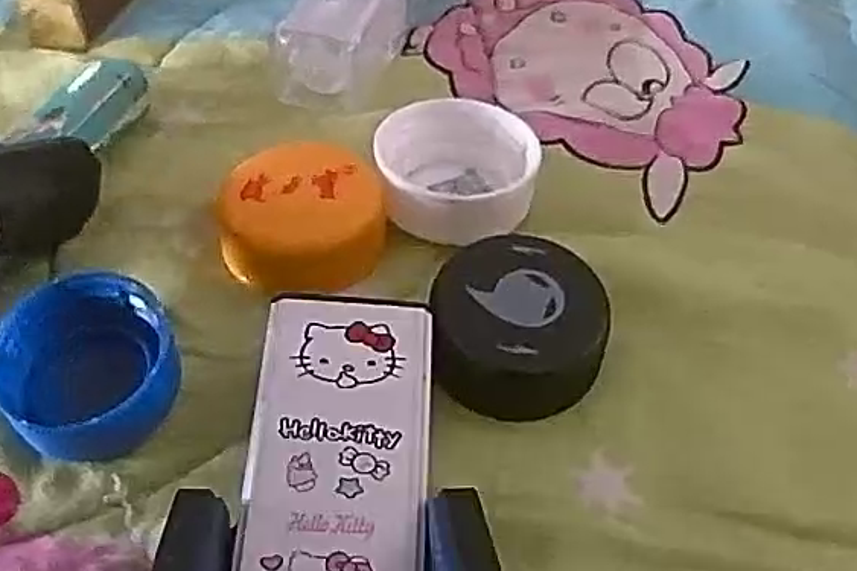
Query: Looking at the picture, what's the actual width of the black round lid? Measure in millimetres.
Result: Somewhere near 28 mm.
Query: Report the point-to-point distance between the blue plastic bottle cap at <84, 369> and the black round lid at <522, 312>. Measure in millimetres.
Result: Straight line: 71 mm.
